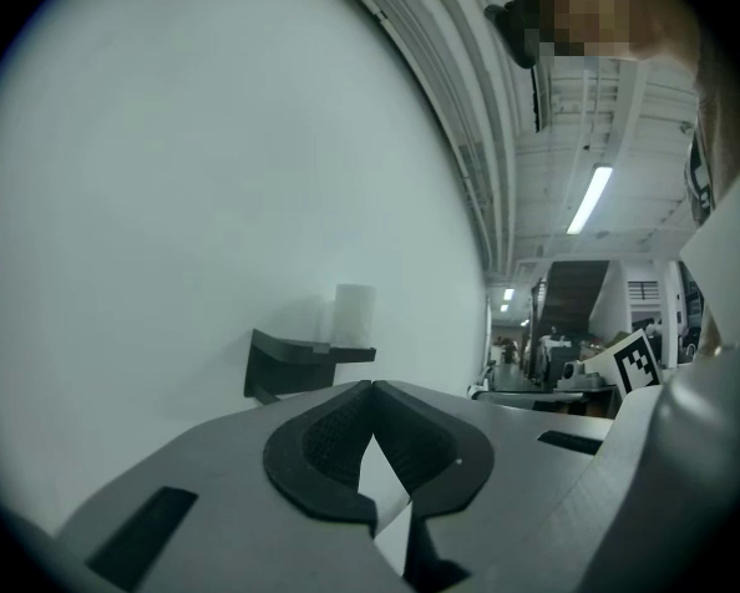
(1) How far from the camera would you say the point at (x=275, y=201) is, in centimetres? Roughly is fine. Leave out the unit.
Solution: 24
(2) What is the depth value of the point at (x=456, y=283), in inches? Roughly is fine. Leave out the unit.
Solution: 50
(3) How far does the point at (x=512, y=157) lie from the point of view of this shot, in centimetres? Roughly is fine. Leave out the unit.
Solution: 108
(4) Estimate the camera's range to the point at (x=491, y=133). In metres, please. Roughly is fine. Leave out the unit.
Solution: 0.94
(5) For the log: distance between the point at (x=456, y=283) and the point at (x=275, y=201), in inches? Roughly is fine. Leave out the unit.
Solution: 50
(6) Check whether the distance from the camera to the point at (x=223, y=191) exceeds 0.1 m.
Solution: Yes
